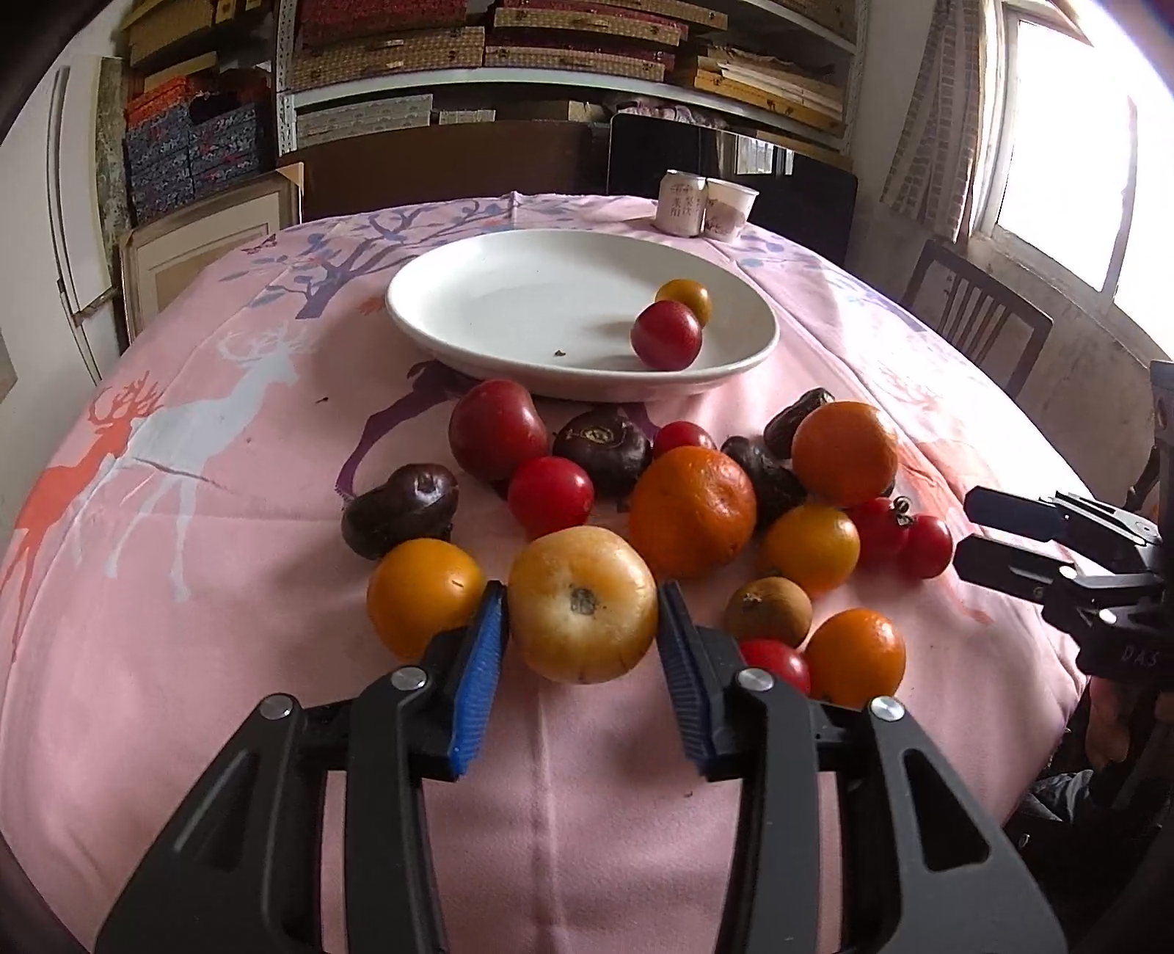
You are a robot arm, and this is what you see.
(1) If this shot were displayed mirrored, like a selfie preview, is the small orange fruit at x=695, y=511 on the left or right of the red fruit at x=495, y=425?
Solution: left
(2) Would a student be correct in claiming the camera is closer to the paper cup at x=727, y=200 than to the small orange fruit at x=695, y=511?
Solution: no
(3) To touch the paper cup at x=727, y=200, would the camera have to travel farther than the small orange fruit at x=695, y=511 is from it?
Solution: yes
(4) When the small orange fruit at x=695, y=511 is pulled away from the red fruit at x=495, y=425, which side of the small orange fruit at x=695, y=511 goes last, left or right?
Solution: left
